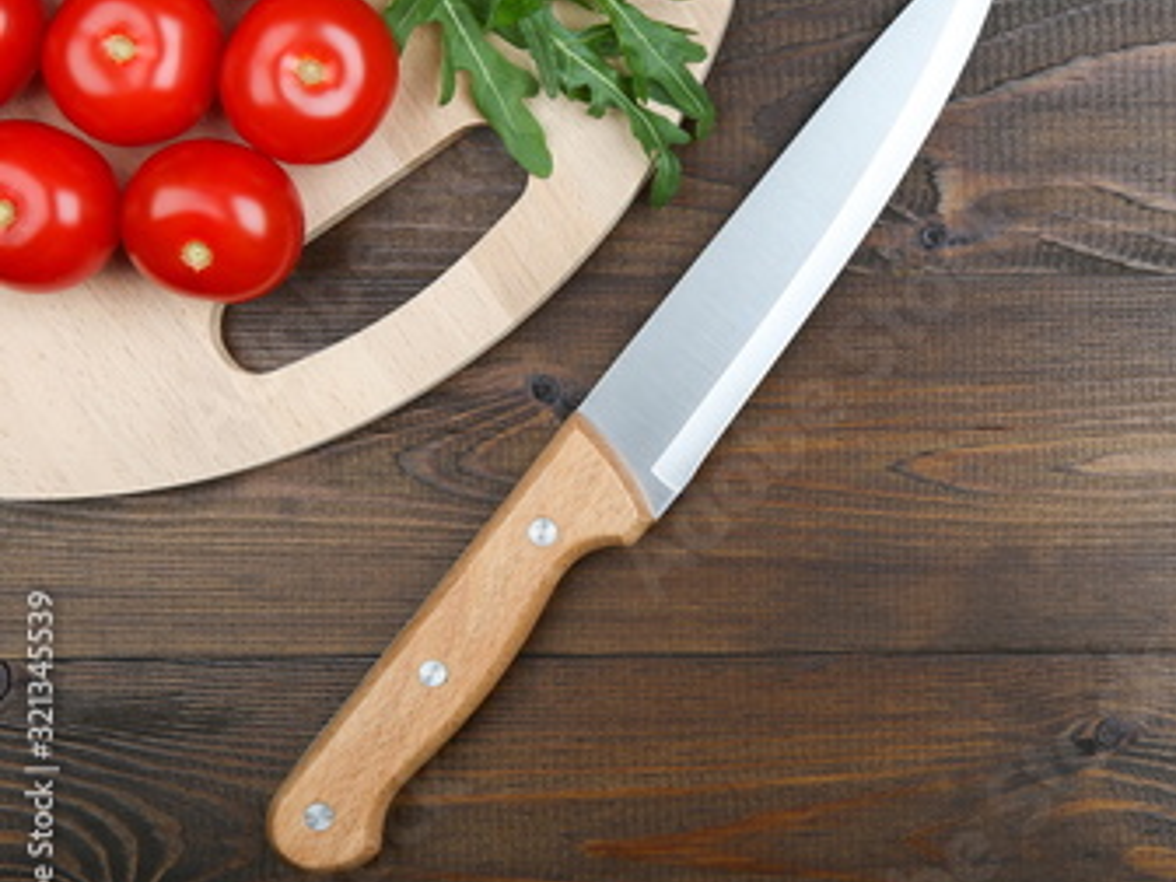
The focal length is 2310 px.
<question>What's the length of the vector from the cutting board handle hole at (379, 253) to the knife at (645, 418)?</question>
<answer>about 0.084 m</answer>
<question>Could you estimate how far the knife is from the camera?</question>
<answer>about 0.573 m</answer>
<question>Find the real distance, not the image one, between the blade edge at (789, 236) and the red tomato at (134, 54).</question>
<answer>about 0.162 m</answer>
